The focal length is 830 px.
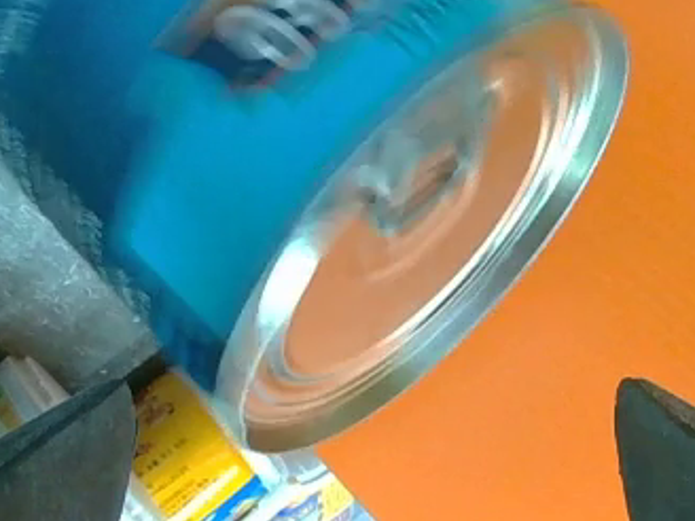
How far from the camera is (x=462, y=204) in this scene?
0.13 meters

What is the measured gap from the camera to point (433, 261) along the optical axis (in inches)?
5.33

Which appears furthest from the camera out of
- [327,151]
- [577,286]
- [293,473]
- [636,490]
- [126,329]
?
[293,473]

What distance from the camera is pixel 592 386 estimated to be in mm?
242

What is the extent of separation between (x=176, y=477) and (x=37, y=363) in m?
0.06

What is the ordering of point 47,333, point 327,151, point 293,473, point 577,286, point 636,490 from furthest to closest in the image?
point 293,473 → point 47,333 → point 577,286 → point 636,490 → point 327,151

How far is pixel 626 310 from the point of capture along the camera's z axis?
0.769 ft

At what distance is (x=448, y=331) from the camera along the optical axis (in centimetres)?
15.2

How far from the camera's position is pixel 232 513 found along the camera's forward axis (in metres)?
0.30

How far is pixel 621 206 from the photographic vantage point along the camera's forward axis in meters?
0.23

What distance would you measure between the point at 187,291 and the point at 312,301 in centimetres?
2.2

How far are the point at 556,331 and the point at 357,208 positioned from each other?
164 mm

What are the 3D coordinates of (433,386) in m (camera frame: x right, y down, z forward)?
(0.029, 0.042, 0.273)

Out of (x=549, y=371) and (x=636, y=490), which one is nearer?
(x=636, y=490)

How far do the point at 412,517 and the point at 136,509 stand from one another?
0.315 feet

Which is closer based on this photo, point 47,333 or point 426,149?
point 426,149

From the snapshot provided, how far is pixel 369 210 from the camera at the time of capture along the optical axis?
0.10 metres

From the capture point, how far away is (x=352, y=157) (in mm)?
87

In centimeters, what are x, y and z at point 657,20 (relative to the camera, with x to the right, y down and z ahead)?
(8.5, -6.5, 22.3)

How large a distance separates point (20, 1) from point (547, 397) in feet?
0.63

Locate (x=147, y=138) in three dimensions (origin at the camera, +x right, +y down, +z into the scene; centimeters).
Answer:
(-2.3, -1.4, 9.6)
